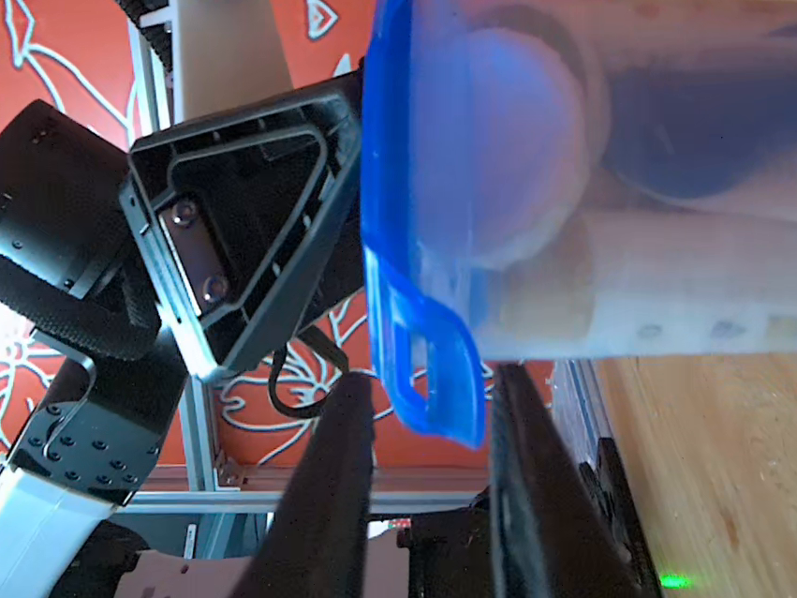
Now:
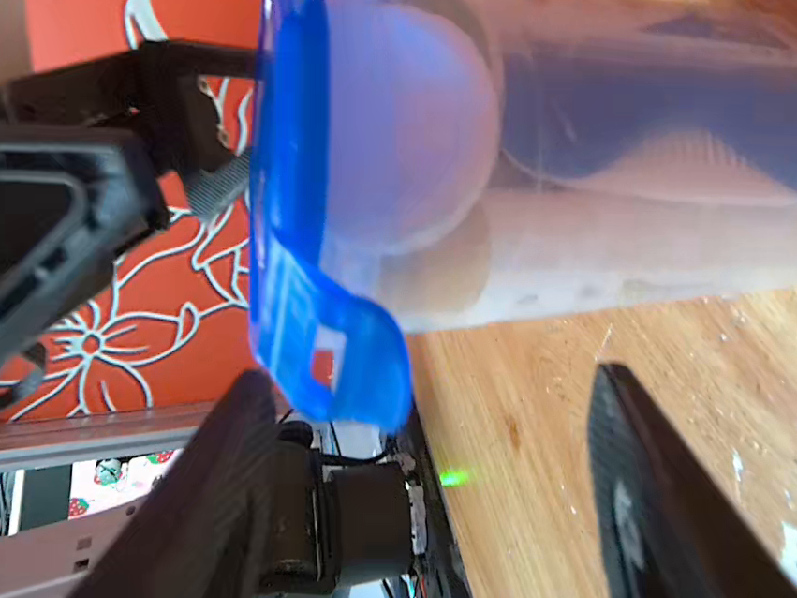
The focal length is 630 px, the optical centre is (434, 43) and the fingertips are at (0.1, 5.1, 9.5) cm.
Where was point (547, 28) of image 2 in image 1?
[655, 41]
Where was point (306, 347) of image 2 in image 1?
[406, 358]
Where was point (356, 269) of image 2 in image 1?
[444, 281]
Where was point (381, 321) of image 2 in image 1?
[462, 335]
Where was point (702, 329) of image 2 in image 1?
out of view
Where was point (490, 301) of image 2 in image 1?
[605, 329]
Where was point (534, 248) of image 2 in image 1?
[644, 272]
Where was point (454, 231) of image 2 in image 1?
[546, 249]
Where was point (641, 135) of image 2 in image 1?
[775, 149]
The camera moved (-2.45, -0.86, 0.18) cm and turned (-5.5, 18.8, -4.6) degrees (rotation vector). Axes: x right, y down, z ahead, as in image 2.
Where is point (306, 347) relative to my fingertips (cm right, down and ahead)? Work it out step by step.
In image 1: (406, 358)
Lens distortion: small
With the camera's turn undone = (406, 358) rotated by (5.5, -18.8, 4.6) degrees = (169, 294)
Shift in x = 169 - 306 = -137 px
Pixels from centre = 169 - 434 = -265 px
Depth = (focal length * move right - pixels from centre * move ahead) / shift = (630 * (-2.45) - (-265) * 0.18) / (-137) = (-1543.5 - (-47.7)) / (-137) = -1495.8 / (-137) = 10.9 cm
Right of the camera ≈ -2.2 cm
Down from the camera ≈ 4.9 cm
From the fingertips = (right, down, depth) - fingertips = (-2.2, 4.9, 10.9) - (0.1, 5.1, 9.5) = (-2.3, -0.2, 1.4) cm
Between the fingers? maybe
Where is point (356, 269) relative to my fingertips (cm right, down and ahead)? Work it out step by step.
In image 1: (444, 281)
Lens distortion: small
With the camera's turn undone = (444, 281) rotated by (5.5, -18.8, 4.6) degrees = (216, 216)
Shift in x = 216 - 356 = -140 px
Pixels from centre = 216 - 434 = -218 px
Depth = (focal length * move right - pixels from centre * move ahead) / shift = (630 * (-2.45) - (-218) * 0.18) / (-140) = (-1543.5 - (-39.24)) / (-140) = -1504.26 / (-140) = 10.7 cm
Right of the camera ≈ -1.3 cm
Down from the camera ≈ 3.6 cm
From the fingertips = (right, down, depth) - fingertips = (-1.3, 3.6, 10.7) - (0.1, 5.1, 9.5) = (-1.4, -1.5, 1.2) cm
Between the fingers? no
